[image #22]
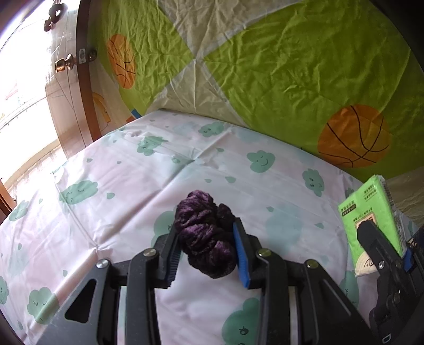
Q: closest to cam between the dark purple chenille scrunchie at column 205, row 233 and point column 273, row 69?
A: The dark purple chenille scrunchie at column 205, row 233.
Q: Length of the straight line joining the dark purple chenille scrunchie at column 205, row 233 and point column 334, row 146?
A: 279 millimeters.
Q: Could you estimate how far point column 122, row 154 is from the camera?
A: 237 millimeters.
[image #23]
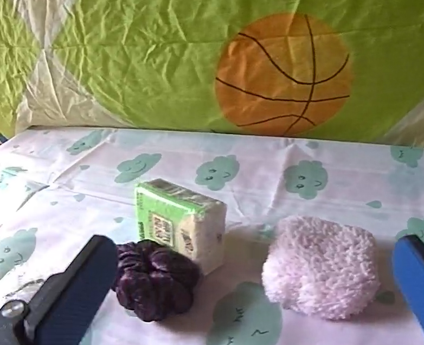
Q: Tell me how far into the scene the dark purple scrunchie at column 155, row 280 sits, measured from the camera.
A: 189 millimeters.
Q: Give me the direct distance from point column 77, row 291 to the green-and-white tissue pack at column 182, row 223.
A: 126 millimeters.
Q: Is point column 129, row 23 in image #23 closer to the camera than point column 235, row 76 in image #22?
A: No.
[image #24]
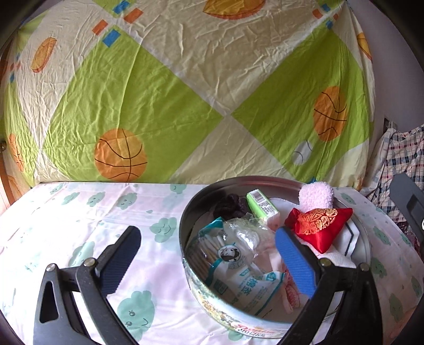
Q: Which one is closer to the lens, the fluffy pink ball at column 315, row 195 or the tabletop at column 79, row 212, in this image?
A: The fluffy pink ball.
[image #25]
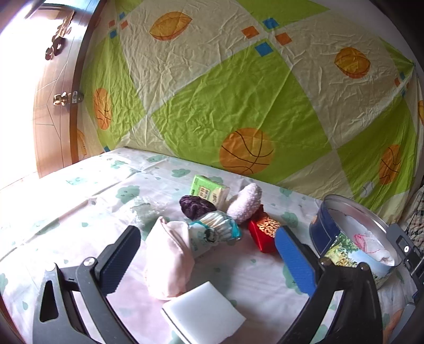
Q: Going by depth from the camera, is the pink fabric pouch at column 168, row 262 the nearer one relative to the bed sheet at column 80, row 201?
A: Yes.
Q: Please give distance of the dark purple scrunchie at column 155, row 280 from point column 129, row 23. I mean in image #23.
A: 283 millimeters.
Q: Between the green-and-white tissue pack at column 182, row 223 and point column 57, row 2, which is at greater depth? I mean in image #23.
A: Point column 57, row 2.
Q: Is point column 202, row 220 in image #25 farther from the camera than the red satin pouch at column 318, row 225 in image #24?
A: Yes.
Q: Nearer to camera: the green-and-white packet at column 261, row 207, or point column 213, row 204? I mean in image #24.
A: The green-and-white packet at column 261, row 207.
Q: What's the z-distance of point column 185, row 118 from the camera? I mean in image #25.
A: 434 millimeters.
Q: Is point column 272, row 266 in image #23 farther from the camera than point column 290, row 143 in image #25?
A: No.
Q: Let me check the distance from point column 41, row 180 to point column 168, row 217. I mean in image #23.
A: 232 millimeters.
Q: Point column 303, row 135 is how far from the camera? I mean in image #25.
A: 364 millimeters.
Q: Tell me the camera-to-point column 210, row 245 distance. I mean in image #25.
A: 201 millimeters.
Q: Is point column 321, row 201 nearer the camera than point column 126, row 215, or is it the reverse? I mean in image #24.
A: Point column 321, row 201.
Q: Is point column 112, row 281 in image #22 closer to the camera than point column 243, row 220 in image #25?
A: Yes.
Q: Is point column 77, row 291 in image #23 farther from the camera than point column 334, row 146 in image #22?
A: No.
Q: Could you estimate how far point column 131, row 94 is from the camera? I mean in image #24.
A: 274 millimeters.
